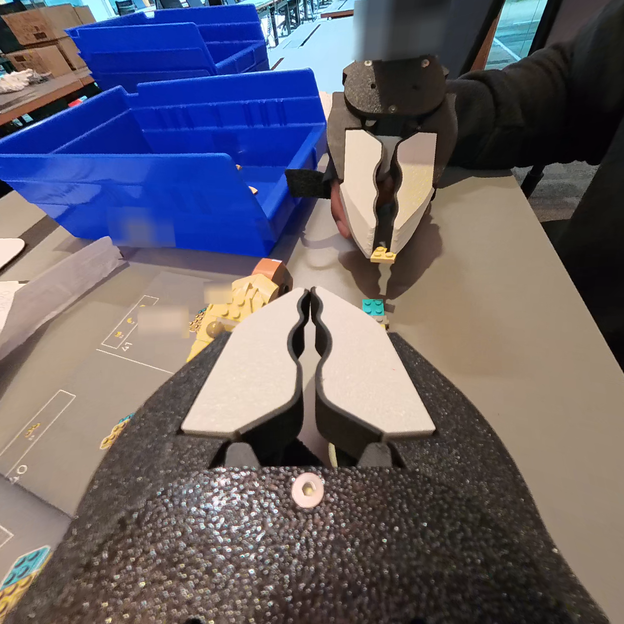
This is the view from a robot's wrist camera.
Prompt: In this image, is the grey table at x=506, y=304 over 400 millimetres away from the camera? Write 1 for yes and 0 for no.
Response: 0

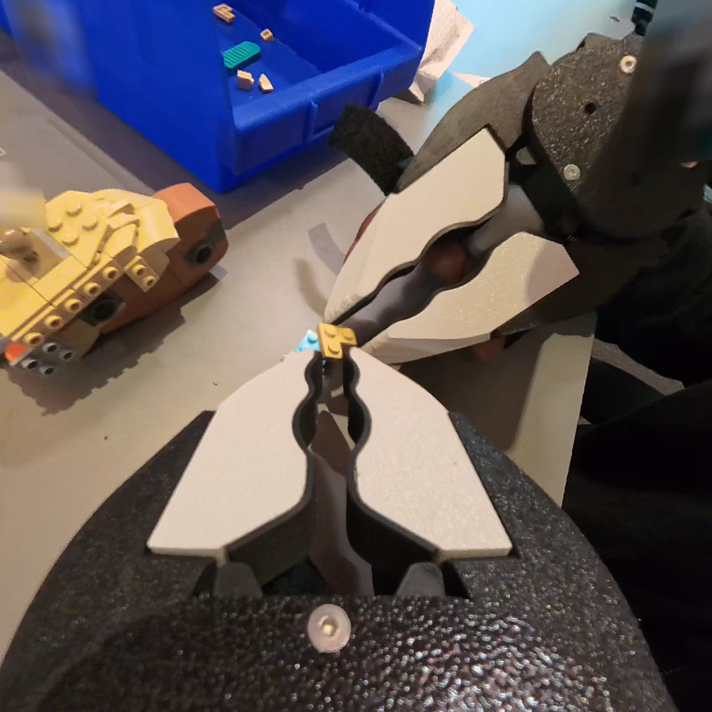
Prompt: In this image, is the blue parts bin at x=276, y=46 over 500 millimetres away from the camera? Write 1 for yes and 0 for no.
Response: 0

